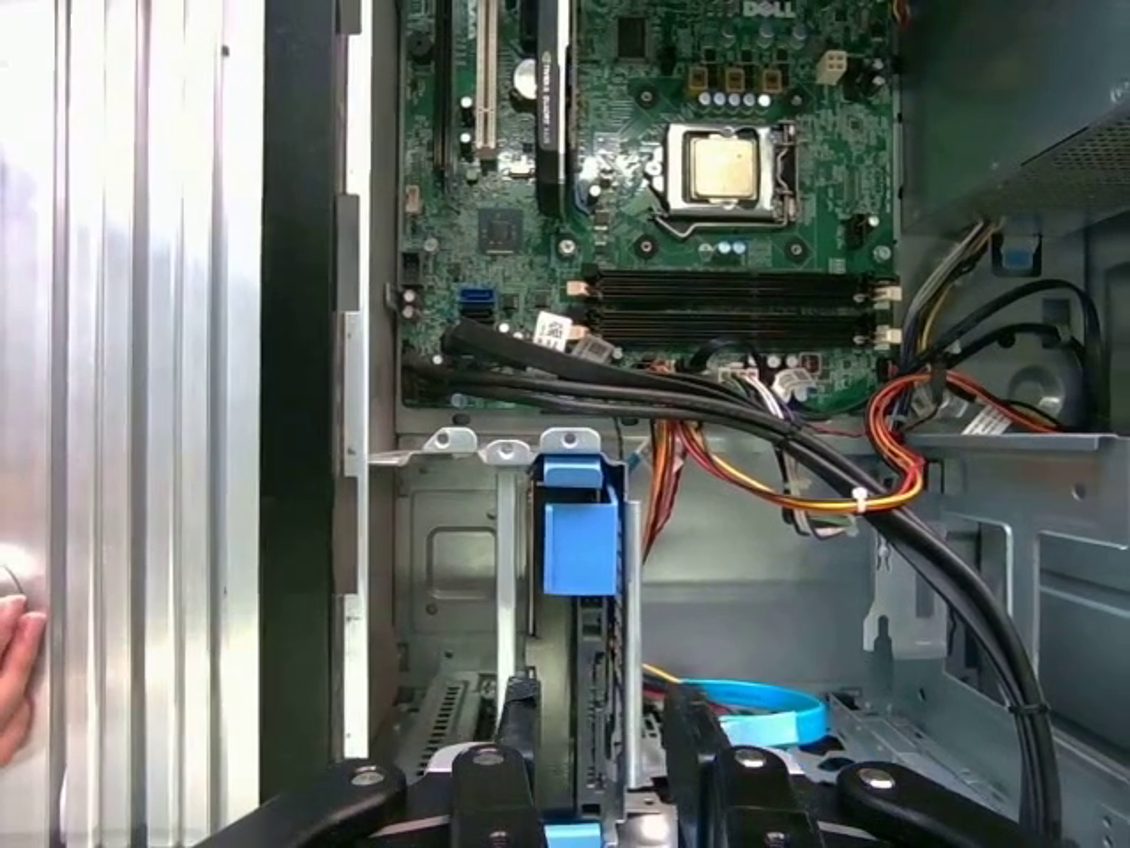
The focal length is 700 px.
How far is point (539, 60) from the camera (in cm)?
27.3
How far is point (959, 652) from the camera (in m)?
0.35
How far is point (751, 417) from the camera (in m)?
0.28
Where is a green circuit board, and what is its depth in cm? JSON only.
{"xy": [477, 230], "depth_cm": 33.8}
